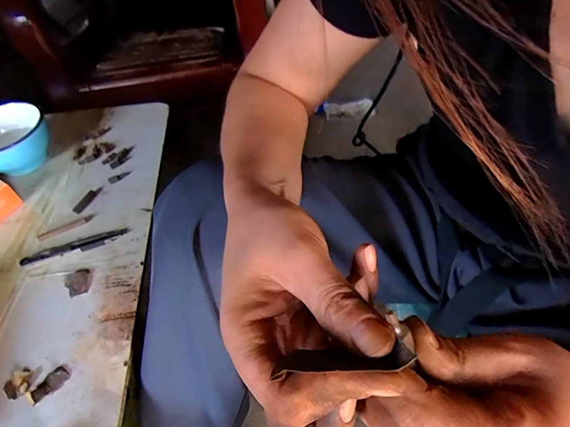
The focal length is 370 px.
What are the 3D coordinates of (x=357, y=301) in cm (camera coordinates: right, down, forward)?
(3.0, 3.6, 15.5)

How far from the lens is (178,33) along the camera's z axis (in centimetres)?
125.2

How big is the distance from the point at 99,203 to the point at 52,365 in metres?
0.249

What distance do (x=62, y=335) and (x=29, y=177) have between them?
0.335 m

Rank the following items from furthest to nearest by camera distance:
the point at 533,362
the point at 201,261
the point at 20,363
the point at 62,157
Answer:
the point at 62,157, the point at 20,363, the point at 201,261, the point at 533,362

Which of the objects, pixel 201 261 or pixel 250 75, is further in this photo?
pixel 250 75

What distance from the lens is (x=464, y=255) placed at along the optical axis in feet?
1.429

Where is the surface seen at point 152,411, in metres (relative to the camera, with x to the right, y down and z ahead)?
(-0.155, 0.231, 0.416)

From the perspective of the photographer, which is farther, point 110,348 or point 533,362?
point 110,348

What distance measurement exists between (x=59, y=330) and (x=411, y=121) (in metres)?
1.283

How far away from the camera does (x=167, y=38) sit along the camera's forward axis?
125.4 cm

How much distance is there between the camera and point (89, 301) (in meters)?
0.455

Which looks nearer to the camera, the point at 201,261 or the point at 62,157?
the point at 201,261

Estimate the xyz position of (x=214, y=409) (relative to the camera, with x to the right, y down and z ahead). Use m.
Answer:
(-0.083, 0.227, 0.420)

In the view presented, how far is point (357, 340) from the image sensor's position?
144mm

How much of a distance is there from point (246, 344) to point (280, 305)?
0.080 feet

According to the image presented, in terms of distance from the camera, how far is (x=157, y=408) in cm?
41.2

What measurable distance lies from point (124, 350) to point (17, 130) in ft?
1.646

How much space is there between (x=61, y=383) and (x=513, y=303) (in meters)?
0.494

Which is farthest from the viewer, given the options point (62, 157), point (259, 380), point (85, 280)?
point (62, 157)

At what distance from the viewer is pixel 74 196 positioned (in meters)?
0.567

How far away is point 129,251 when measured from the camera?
50.4cm

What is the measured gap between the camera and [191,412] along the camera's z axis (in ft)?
1.362
